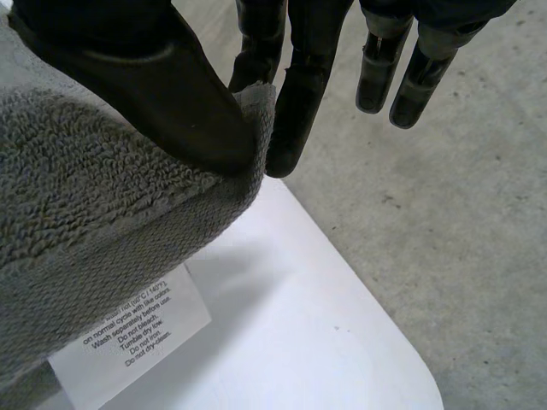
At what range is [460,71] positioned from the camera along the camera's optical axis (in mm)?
444

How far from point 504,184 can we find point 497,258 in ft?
0.324

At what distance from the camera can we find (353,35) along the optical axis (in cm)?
48.8

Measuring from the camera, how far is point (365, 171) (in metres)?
0.495

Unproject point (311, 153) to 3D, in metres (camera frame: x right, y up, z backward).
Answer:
(0.063, 0.076, -0.521)

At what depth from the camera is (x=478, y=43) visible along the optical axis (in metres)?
0.435

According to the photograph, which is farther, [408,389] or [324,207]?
[324,207]

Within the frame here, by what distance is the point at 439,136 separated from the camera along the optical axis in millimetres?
458

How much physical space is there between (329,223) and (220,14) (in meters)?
0.388

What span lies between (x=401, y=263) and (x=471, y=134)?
200 mm

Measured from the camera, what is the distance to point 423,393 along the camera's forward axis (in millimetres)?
396

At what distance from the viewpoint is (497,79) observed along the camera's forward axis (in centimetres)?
43.1

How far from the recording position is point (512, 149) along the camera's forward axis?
16.92 inches

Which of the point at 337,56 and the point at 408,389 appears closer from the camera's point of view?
the point at 408,389

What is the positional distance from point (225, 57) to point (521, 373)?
63.2cm

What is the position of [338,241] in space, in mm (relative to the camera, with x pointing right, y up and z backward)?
(104, -60, -516)

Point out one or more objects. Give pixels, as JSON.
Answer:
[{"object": "white printed care label", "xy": [138, 329]}]
